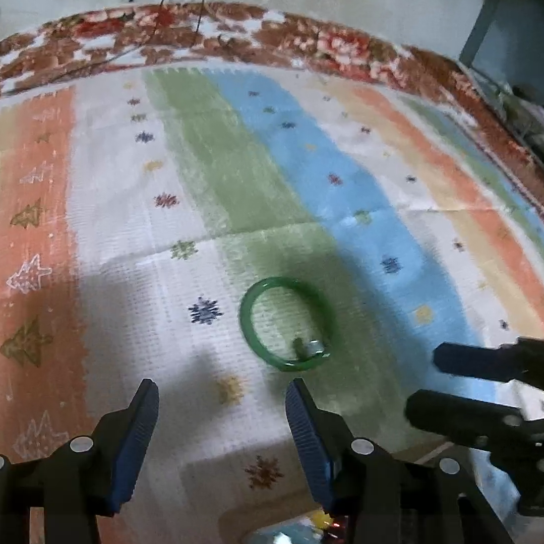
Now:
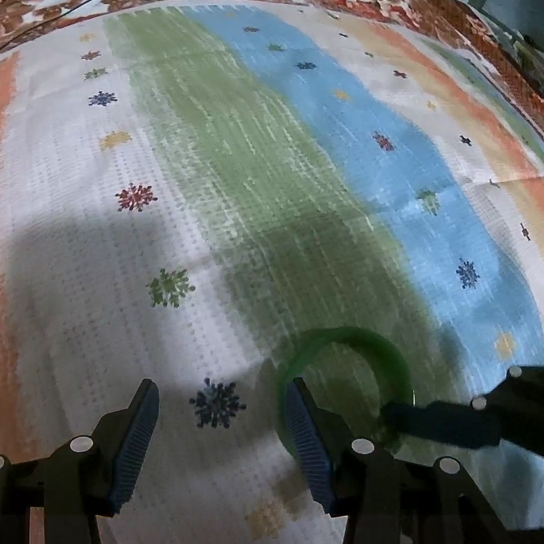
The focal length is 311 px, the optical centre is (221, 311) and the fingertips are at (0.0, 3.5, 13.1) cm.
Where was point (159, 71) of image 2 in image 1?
[183, 122]
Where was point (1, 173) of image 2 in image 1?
[73, 174]
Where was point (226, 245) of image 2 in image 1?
[218, 231]
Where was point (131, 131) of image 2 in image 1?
[164, 161]
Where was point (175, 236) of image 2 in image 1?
[189, 223]
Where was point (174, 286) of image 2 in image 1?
[186, 249]
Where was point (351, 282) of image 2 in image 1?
[294, 257]
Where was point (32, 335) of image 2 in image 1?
[91, 269]
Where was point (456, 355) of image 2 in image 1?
[373, 312]
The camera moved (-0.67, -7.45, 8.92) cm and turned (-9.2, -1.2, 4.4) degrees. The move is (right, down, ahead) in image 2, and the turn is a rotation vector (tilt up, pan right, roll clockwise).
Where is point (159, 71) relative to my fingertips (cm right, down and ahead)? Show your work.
In image 1: (183, 122)
Lens distortion: too large to triangulate
Depth by eye ≈ 20.8 cm
Right of the camera ≈ -5.5 cm
Down from the camera ≈ -21.1 cm
Offset = (right, down, depth) − fingertips = (-5.5, -21.1, 20.8) − (0.0, 3.5, 13.1) = (-5.5, -24.6, 7.7) cm
Would closing now pinch that exact spot? no
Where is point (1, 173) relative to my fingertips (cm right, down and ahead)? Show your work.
In image 1: (73, 174)
Lens distortion: too large to triangulate
Depth by eye ≈ 16.3 cm
Right of the camera ≈ -15.6 cm
Down from the camera ≈ -9.8 cm
Offset = (right, down, depth) − fingertips = (-15.6, -9.8, 16.3) − (0.0, 3.5, 13.1) = (-15.6, -13.3, 3.2) cm
Would closing now pinch that exact spot? no
